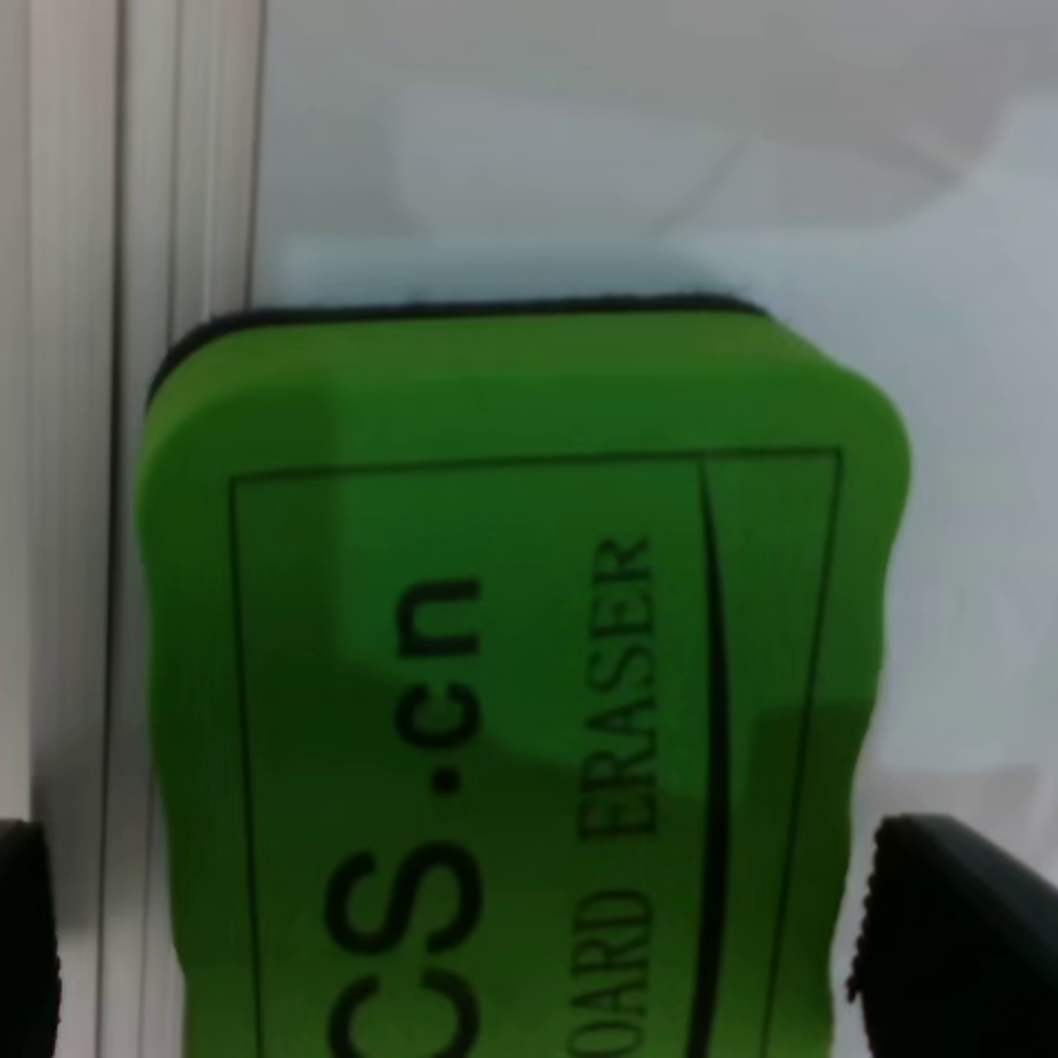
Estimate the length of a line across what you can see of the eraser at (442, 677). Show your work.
True span: about 5.7 cm
Edge pixels: (148, 677), (878, 677)
Apparent span = 878 - 148 = 730 px
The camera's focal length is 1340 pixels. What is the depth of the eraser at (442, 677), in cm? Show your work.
Distance = focal length * true span / apparent span = 1340 * 5.7 / 730 = 10.5 cm
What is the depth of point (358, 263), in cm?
10.8
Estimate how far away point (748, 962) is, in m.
0.117
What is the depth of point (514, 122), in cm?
10.5
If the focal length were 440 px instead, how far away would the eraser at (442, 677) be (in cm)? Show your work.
Distance = focal length * true span / apparent span = 440 * 5.7 / 730 = 3.4 cm
